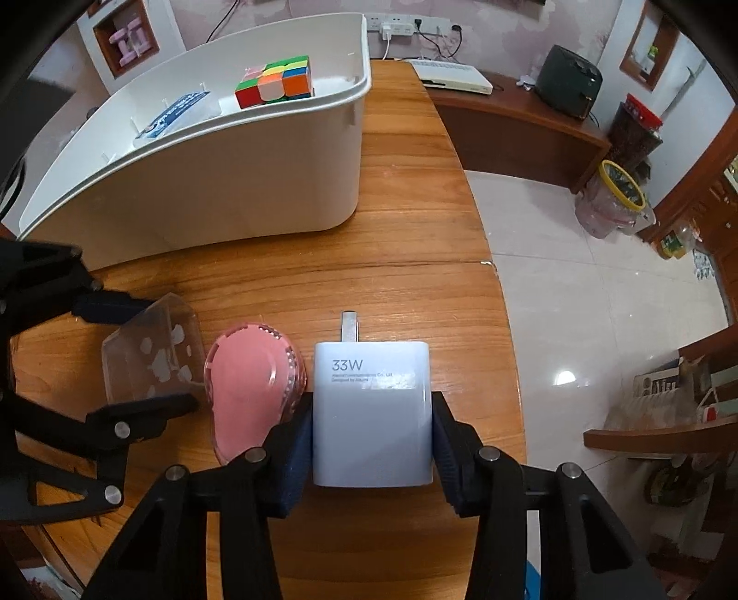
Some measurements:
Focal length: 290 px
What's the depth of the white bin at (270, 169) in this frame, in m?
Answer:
0.095
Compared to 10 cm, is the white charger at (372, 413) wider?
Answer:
nope
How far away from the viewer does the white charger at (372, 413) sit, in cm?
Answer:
9.1
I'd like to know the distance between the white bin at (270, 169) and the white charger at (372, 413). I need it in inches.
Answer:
3.9
